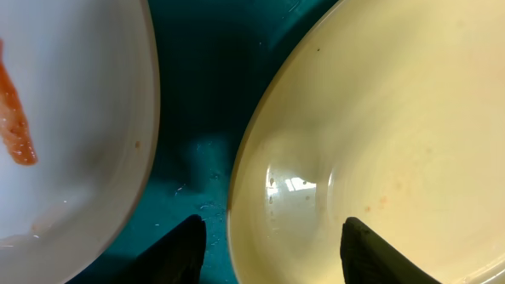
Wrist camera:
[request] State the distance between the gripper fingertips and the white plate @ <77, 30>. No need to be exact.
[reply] 8 cm
